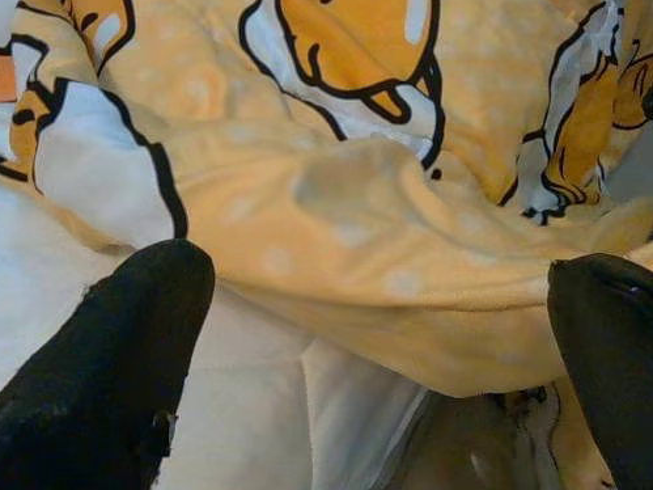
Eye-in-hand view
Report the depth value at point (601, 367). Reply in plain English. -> It's about 8.3 cm away.
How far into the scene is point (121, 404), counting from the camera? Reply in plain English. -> Approximately 6.7 cm.
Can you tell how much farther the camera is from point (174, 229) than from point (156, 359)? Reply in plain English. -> Something like 12.9 cm.
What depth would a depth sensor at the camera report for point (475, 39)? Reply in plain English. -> Approximately 35.1 cm.
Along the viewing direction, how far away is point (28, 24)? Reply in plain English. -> I'd estimate 29.7 cm.
